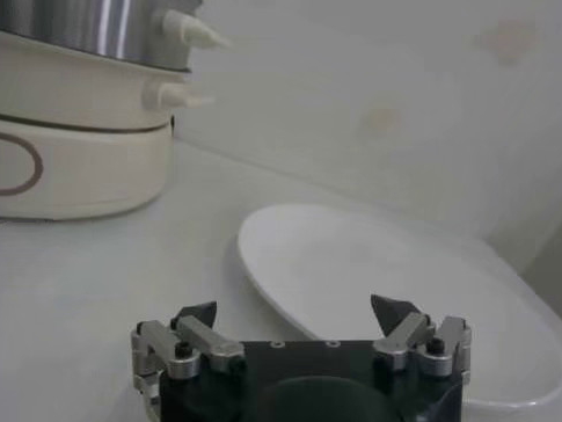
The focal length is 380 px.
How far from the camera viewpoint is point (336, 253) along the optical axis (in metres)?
0.438

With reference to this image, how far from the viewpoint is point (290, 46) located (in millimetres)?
652

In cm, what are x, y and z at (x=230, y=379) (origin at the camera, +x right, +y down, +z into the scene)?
(-1.9, 6.3, 14.2)

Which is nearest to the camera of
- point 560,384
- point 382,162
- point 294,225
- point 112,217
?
point 560,384

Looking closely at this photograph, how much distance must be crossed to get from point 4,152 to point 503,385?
41.7 cm

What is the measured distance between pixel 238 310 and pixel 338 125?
0.463 m

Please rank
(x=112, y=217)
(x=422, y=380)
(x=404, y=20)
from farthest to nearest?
(x=404, y=20) > (x=112, y=217) > (x=422, y=380)

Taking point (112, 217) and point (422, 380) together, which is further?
point (112, 217)

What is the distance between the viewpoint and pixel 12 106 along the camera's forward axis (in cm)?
28.2

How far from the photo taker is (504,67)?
0.626m

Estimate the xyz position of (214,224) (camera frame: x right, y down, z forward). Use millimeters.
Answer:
(-76, 15, 437)

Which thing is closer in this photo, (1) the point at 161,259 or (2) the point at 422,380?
(2) the point at 422,380

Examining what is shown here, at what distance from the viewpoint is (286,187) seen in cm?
64.5

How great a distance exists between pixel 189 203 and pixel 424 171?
0.437 metres

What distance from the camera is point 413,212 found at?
0.715m

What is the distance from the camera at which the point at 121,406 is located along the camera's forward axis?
0.199 m

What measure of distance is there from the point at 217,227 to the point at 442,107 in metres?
0.458

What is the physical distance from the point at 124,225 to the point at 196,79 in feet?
1.295

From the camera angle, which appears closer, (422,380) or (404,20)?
(422,380)

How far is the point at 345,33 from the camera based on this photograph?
2.079ft

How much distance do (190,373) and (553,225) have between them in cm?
77.2

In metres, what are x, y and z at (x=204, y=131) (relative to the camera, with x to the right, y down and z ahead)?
(-0.142, -0.147, 0.709)

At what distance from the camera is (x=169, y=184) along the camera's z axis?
507 millimetres
